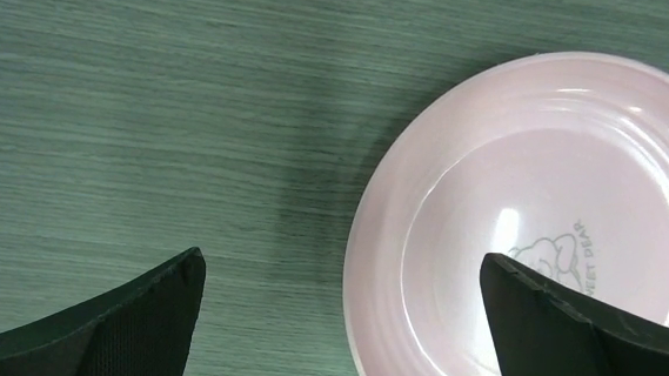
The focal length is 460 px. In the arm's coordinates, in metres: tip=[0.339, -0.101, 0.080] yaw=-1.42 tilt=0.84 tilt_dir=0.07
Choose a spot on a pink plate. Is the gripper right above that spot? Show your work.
Pink plate: at (582, 165)
Where the gripper would land: (336, 239)
Error right in the image ≈ 0.112 m
Error up in the image ≈ 0.034 m
Image right, in the arm's axes = (cos(yaw), sin(yaw)) = (cos(-1.42), sin(-1.42)) = (0.150, -0.989)
Image up, in the arm's axes = (-sin(yaw), cos(yaw)) = (0.989, 0.150)
Move = error right × image right + error up × image up = 0.112 × (0.150, -0.989) + 0.034 × (0.989, 0.150) = (0.050, -0.106) m
Goal = tip + move = (0.339, -0.101) + (0.050, -0.106) = (0.389, -0.207) m
Length of the move = √(0.050² + (-0.106)²) = 0.117 m
Lined up (within 0.02 m)? 0.117 ≥ 0.02, so no
